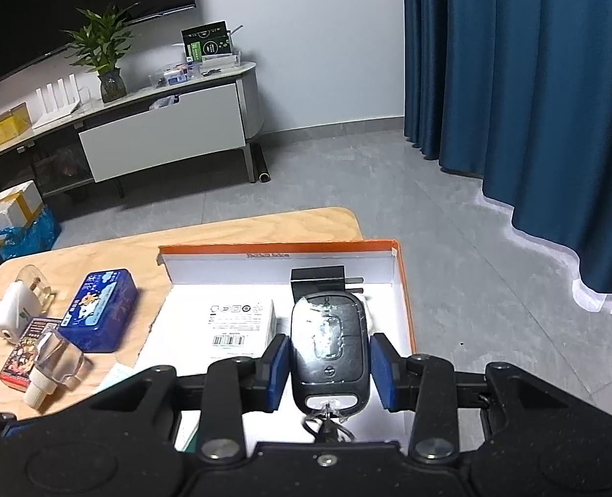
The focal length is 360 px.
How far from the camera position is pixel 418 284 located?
91.6cm

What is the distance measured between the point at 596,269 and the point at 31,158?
2053mm

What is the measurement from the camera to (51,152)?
1250 millimetres

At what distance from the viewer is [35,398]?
0.243 meters

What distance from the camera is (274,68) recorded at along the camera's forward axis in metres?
1.553

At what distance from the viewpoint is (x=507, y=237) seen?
1.028 meters

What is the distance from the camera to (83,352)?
0.308 meters

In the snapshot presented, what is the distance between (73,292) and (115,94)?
121.1 centimetres

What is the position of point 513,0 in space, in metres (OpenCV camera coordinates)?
(0.607, -0.754, 0.775)

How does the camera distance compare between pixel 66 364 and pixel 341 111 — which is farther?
pixel 341 111

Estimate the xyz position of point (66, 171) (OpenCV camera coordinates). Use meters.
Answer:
(-1.050, -0.338, 1.327)

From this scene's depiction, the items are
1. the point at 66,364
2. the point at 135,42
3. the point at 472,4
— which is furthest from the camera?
the point at 135,42

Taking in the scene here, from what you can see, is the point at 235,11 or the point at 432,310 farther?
the point at 235,11

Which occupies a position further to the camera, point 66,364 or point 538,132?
point 538,132

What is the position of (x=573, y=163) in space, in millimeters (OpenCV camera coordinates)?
(718, -237, 776)

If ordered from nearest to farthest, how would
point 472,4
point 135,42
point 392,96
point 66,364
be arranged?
point 66,364, point 472,4, point 135,42, point 392,96

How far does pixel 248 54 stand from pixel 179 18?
37.3cm

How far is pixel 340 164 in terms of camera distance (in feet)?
5.050

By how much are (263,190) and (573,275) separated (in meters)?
1.145

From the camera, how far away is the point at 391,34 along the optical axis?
1486mm

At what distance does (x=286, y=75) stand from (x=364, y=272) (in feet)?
4.966

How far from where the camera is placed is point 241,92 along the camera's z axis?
1.249m

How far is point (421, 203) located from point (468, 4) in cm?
75.8
